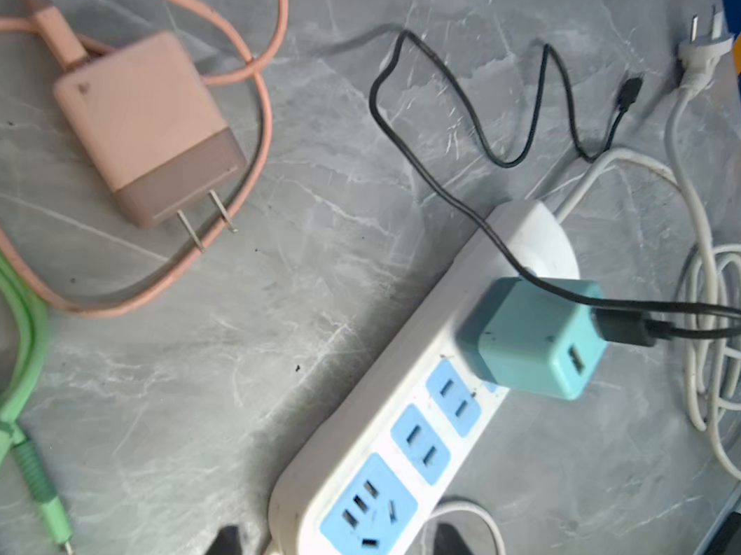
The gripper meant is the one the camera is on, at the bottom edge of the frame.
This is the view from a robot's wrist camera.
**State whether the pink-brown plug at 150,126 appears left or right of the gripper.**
left

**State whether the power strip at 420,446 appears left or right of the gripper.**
right

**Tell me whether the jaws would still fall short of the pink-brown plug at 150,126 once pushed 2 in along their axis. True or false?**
true

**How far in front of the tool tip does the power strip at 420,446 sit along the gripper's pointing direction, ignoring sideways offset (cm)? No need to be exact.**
8

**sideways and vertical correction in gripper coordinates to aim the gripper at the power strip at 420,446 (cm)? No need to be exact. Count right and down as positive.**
(3, 6)

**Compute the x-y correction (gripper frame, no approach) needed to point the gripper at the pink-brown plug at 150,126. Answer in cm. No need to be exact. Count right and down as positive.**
(-6, -6)

